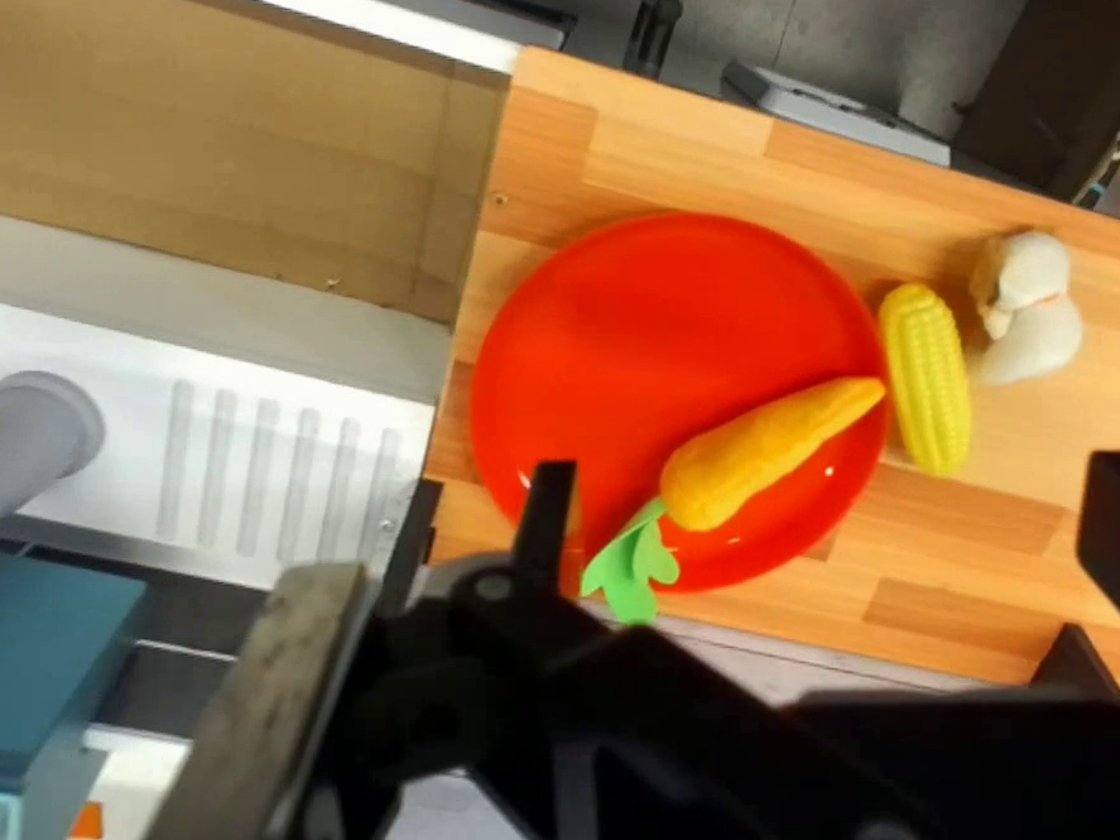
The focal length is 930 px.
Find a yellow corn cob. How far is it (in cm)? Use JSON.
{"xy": [916, 320], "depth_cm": 40.2}
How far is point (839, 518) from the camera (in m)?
0.44
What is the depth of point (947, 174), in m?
0.41
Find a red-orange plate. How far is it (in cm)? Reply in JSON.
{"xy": [681, 317], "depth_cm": 41.9}
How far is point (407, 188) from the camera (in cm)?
49.2
